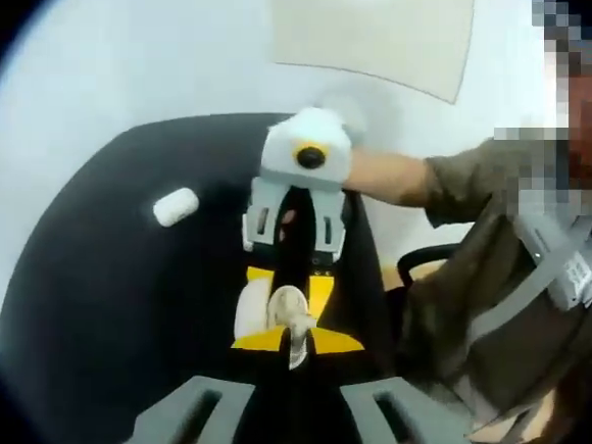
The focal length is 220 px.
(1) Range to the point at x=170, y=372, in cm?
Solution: 12.2
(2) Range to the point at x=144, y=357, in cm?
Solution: 12.5
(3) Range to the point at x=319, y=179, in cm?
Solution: 17.9
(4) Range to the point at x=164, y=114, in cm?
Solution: 52.9
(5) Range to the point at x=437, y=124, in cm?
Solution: 53.6
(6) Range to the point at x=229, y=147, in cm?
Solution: 38.0
